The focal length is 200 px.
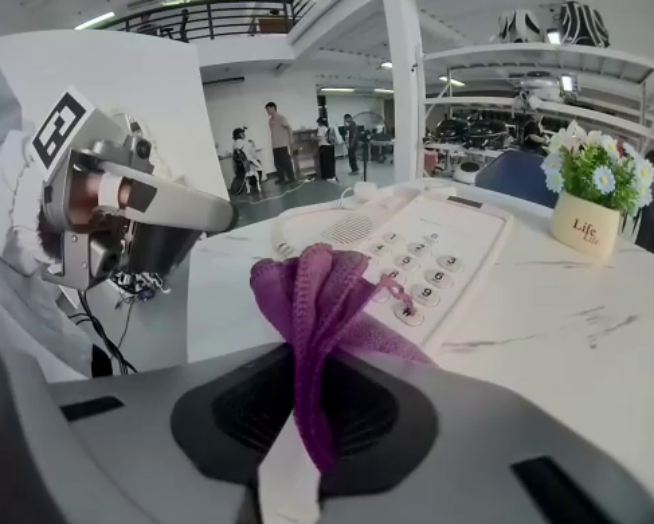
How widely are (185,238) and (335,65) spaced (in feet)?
17.651

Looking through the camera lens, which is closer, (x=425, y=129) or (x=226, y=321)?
(x=226, y=321)

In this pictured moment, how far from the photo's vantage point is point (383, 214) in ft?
0.728

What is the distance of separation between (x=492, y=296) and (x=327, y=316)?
7.62 inches

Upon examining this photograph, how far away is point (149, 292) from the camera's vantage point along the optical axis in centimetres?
131.2

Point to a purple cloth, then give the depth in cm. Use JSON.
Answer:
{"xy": [321, 290], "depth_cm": 10.2}

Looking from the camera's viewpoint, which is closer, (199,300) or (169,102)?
(199,300)

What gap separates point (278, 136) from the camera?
3.444 meters

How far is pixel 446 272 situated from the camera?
0.473 feet

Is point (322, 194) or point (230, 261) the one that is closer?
point (230, 261)

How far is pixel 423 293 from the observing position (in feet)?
0.454

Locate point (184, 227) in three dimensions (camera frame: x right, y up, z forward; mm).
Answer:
(-100, 23, 122)

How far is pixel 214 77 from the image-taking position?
2652 mm

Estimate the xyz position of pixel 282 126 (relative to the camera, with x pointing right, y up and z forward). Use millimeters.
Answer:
(-825, 2589, 3346)

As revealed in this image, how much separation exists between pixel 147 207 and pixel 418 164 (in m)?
2.383

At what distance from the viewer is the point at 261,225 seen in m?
0.377

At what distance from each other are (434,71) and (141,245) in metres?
5.778

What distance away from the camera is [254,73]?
3.018 metres
